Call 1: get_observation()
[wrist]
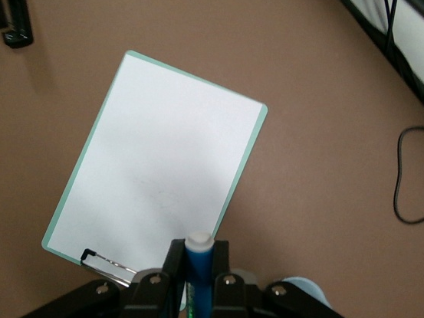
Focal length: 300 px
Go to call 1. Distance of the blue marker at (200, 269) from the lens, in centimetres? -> about 15.0cm
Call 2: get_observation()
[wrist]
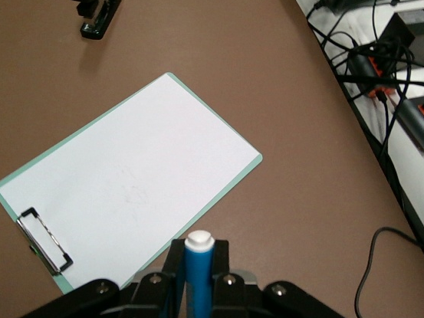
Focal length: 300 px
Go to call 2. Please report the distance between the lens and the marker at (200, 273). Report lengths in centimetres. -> about 15.5cm
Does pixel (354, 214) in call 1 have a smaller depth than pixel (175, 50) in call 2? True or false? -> true
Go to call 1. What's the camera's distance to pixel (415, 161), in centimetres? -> about 39.4cm
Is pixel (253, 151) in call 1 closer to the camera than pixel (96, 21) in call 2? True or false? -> true
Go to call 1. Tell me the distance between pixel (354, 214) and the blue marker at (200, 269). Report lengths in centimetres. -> about 31.9cm
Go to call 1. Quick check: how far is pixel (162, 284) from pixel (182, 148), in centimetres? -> about 30.8cm
